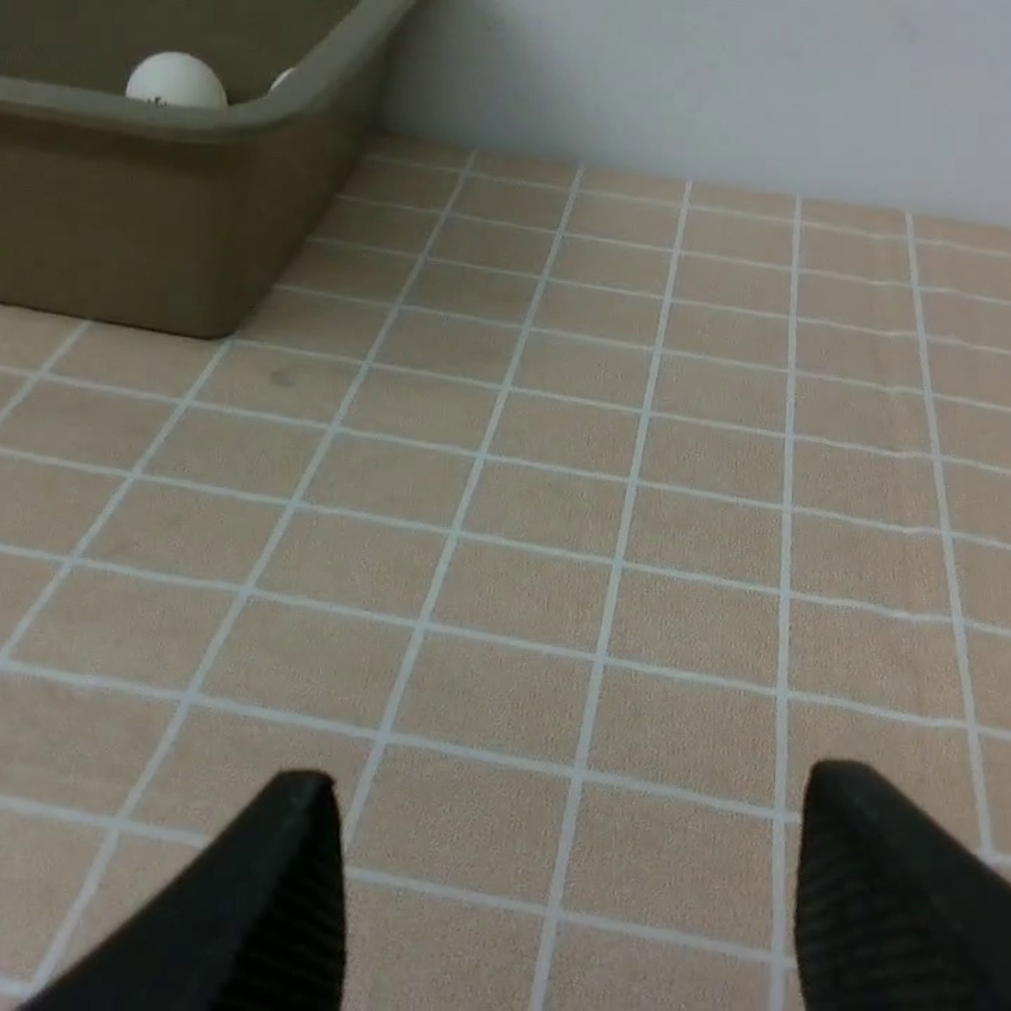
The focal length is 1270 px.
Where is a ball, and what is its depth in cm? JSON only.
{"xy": [172, 79], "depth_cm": 51.1}
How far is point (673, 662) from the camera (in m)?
0.334
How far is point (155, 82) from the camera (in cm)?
50.9
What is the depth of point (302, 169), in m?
0.440
